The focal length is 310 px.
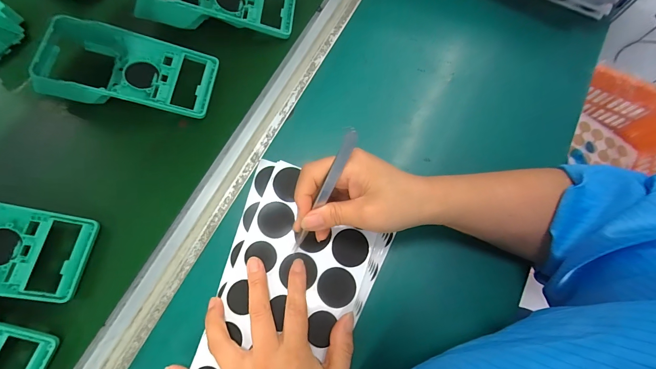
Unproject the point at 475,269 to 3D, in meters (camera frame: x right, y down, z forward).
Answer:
(0.151, 0.088, 0.317)

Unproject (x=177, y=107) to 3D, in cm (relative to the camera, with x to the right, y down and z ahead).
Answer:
(-16.8, -8.6, 34.5)

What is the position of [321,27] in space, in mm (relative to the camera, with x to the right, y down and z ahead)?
(-8, -200, 391)

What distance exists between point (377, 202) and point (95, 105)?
34.7 centimetres

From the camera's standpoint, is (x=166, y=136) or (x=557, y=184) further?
(x=166, y=136)

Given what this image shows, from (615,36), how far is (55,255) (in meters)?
2.026

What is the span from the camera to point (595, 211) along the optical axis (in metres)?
0.253

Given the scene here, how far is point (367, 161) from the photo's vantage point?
240 millimetres

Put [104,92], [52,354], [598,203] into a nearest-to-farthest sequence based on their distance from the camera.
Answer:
[598,203]
[52,354]
[104,92]

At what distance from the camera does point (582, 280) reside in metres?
0.241

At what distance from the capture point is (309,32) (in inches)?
15.37

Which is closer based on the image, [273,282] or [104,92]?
[273,282]

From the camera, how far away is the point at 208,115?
1.187 feet

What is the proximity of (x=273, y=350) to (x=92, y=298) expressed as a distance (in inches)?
7.91

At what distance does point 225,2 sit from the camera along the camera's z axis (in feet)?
1.255

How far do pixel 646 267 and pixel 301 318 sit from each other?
0.777ft

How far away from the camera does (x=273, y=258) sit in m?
0.287

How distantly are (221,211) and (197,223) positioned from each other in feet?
0.088

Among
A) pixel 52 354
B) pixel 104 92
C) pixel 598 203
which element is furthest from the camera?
pixel 104 92

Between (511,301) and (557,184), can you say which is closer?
(557,184)

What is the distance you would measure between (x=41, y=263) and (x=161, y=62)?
242 mm

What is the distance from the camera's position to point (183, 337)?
0.943 feet

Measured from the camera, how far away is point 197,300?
0.984 feet
